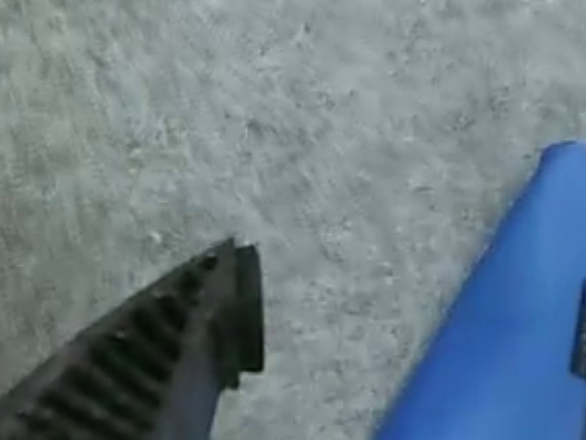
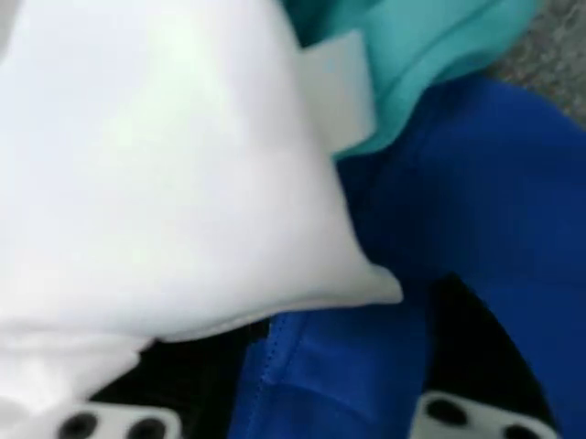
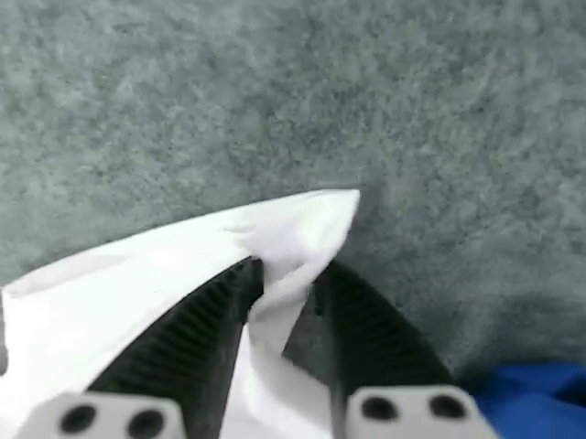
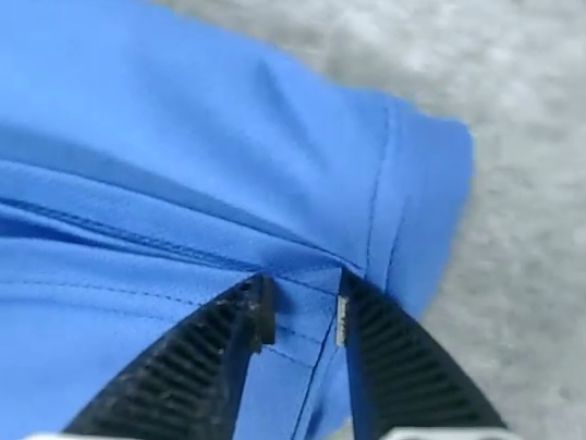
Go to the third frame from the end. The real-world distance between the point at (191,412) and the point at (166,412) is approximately 5 mm.
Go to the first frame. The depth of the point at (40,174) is 223 mm.
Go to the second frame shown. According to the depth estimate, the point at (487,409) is 76 mm from the camera.
